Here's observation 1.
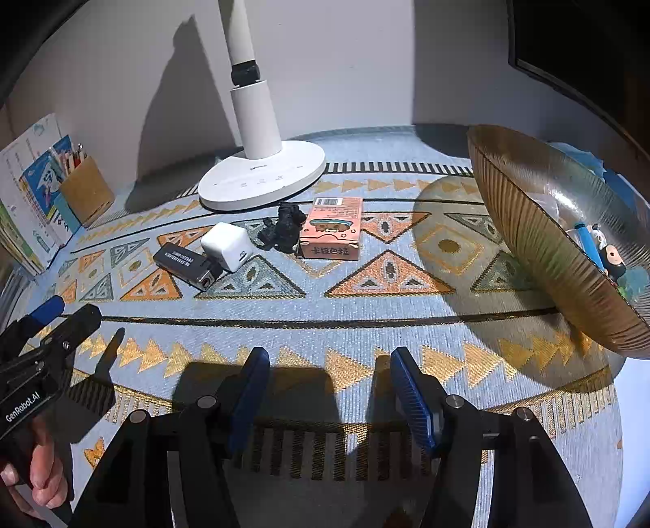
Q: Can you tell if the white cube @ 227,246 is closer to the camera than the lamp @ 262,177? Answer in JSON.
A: {"result": true}
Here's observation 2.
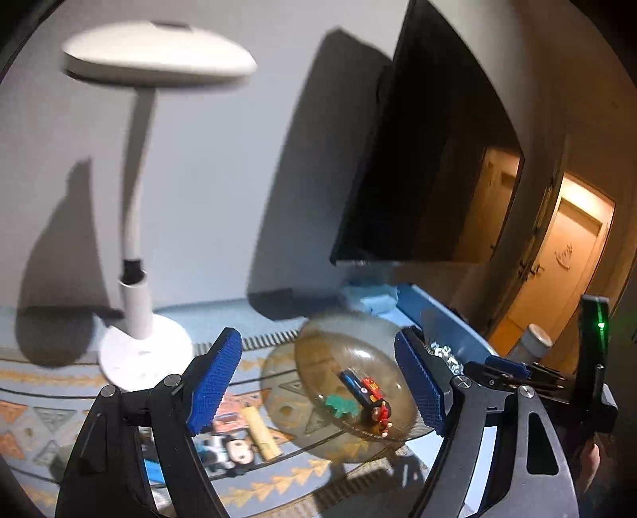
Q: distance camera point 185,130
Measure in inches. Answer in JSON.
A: {"result_in": 10.3}
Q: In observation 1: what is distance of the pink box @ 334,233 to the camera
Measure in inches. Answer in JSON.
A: {"result_in": 6.5}
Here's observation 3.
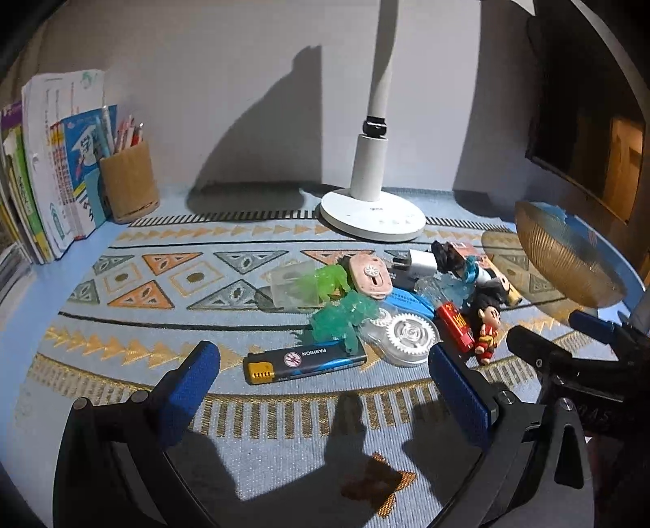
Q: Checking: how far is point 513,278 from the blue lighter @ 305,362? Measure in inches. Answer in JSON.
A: {"result_in": 11.7}
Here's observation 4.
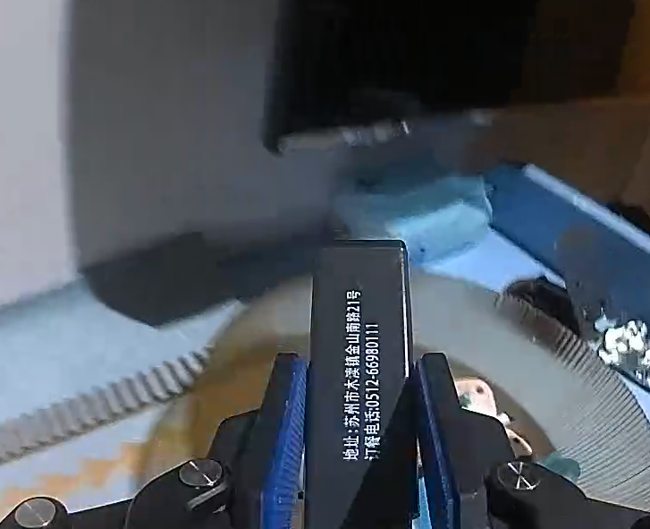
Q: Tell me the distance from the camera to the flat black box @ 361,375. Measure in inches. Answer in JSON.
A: {"result_in": 4.7}
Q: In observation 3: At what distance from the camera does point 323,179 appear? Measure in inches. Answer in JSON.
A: {"result_in": 16.6}
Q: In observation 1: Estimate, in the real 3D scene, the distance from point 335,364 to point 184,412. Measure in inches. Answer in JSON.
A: {"result_in": 3.2}
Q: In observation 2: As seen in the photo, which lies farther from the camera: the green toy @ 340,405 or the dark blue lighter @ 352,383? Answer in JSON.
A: {"result": "dark blue lighter"}
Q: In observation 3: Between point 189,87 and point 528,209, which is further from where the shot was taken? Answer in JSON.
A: {"result": "point 528,209"}
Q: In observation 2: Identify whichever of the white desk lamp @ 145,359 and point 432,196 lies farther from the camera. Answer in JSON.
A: {"result": "point 432,196"}
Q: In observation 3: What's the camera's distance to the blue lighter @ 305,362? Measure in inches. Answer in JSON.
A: {"result_in": 6.2}
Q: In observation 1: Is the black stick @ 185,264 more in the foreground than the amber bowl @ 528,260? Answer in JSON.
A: {"result": false}
